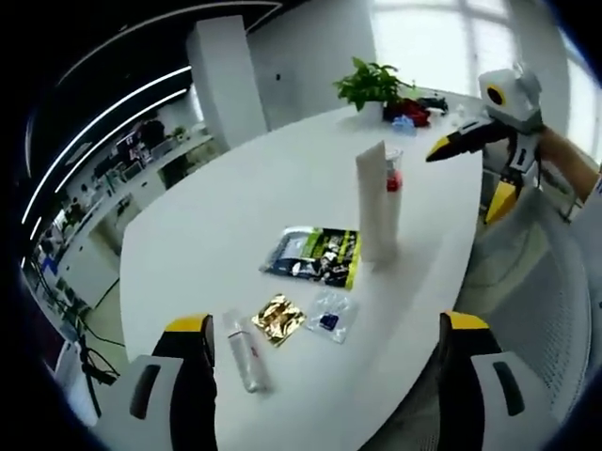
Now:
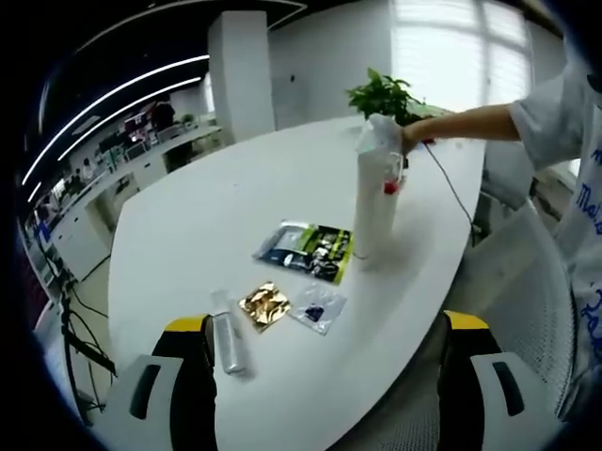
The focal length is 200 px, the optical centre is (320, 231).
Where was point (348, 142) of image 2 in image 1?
[341, 136]
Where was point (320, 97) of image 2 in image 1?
[308, 92]
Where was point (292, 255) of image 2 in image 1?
[299, 263]
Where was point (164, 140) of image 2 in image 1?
[158, 156]
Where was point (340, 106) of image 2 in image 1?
[329, 99]
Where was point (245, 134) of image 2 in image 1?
[238, 140]
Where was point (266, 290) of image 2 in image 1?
[278, 303]
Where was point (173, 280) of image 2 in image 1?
[184, 302]
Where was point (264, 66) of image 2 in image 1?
[248, 69]
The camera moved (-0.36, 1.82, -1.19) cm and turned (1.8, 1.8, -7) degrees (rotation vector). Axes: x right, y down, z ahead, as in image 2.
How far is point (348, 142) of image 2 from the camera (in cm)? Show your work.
Match in image 1: (341, 136)
Lens distortion: too large to triangulate
Depth ≈ 84.3 cm
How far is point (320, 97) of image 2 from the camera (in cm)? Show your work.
Match in image 1: (308, 92)
Lens distortion: too large to triangulate
Depth ≈ 241.7 cm
